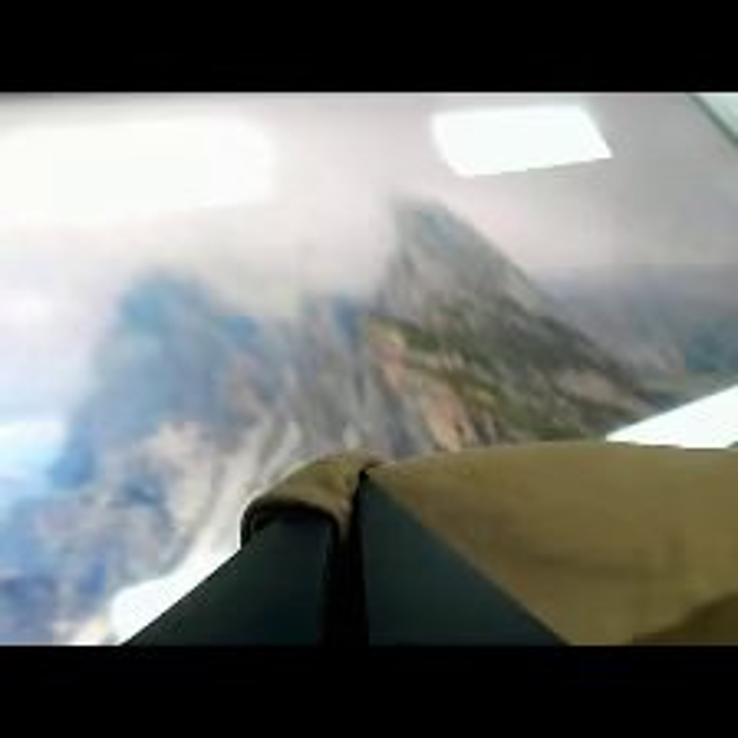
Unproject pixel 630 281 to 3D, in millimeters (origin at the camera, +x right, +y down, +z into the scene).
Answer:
(345, -121, 951)

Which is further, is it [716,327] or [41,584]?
[716,327]

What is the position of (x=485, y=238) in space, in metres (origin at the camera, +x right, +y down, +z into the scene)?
(0.165, -0.167, 0.922)

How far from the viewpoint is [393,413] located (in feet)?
2.431

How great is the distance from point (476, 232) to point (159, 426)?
1.493 ft

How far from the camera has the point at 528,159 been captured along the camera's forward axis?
1.019 metres

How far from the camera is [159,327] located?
2.345 feet

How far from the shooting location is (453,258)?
0.885 metres

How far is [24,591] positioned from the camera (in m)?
0.563

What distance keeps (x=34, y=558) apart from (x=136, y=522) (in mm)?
77

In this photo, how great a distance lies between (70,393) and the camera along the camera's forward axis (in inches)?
25.81

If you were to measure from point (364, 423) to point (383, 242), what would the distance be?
24.0 centimetres

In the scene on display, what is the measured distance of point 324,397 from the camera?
0.727m

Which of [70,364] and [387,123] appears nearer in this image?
[70,364]

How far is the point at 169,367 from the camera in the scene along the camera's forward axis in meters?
0.697

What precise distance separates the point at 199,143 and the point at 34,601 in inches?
20.05

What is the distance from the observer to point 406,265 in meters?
0.857

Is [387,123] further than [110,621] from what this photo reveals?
Yes

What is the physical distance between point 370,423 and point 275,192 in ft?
0.944

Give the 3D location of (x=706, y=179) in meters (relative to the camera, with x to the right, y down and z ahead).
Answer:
(0.517, -0.289, 1.128)

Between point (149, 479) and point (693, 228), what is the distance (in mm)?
798
